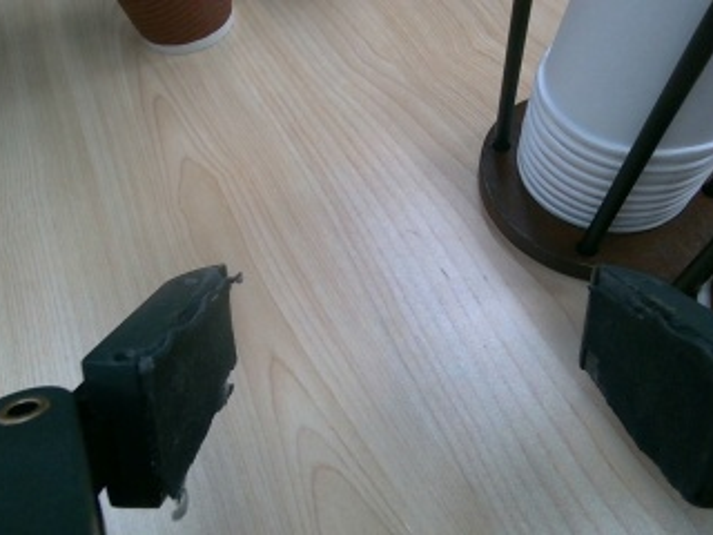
Query: How far into the scene is pixel <319, 462>, counting from the camera (cm)?
Result: 17.5
Query: For my depth test, please say which of pixel <366, 161> and pixel <292, 380> is the farther object.
Result: pixel <366, 161>
Query: Find the distance between pixel <362, 360> and the camera. Use cm.
Result: 19.3
Query: Can you tell me which is farther away, pixel <50, 380> or pixel <678, 134>?
Result: pixel <50, 380>
Query: From where this photo was taken, how far away is pixel <357, 395> (cm)?
Result: 18.6
